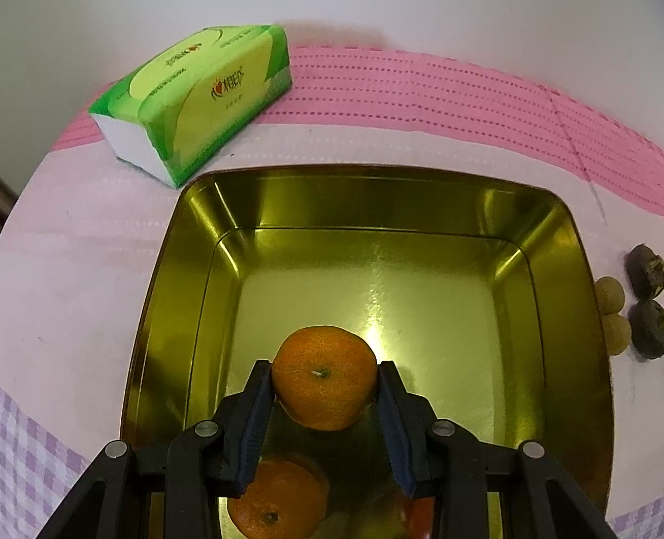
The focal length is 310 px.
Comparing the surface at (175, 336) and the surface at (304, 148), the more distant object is the surface at (304, 148).
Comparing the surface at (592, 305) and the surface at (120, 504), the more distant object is the surface at (592, 305).
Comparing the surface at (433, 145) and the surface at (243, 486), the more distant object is the surface at (433, 145).
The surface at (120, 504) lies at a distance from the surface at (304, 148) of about 20.5 centimetres.
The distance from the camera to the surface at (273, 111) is 21.9 centimetres.
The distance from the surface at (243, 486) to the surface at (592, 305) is 13.6 centimetres.
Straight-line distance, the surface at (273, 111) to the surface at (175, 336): 18.4 centimetres.
